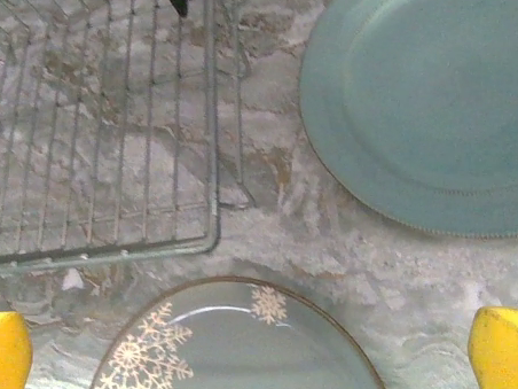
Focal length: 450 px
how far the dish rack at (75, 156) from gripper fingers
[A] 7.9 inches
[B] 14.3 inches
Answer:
[B] 14.3 inches
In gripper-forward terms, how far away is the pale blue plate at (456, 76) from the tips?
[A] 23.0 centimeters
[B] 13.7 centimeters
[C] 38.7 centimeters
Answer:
[A] 23.0 centimeters
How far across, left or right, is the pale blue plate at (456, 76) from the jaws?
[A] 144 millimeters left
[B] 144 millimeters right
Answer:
[B] 144 millimeters right
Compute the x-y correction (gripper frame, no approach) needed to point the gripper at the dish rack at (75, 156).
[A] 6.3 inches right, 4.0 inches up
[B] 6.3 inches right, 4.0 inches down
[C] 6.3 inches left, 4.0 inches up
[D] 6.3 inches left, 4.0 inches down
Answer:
[D] 6.3 inches left, 4.0 inches down
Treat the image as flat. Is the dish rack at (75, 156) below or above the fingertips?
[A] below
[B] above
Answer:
[B] above
